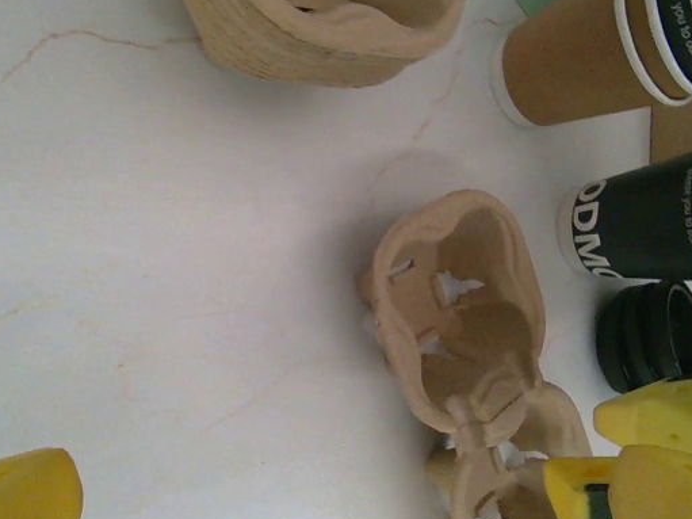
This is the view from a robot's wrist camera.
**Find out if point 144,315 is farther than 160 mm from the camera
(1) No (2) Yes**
2

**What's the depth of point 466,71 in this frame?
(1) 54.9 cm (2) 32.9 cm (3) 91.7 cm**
2

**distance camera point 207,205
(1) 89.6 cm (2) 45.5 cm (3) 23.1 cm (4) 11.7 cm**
3

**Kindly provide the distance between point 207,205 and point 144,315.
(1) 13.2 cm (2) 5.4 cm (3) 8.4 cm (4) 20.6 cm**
2

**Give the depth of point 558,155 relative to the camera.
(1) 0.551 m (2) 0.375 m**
2

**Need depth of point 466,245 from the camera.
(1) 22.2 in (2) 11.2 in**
2

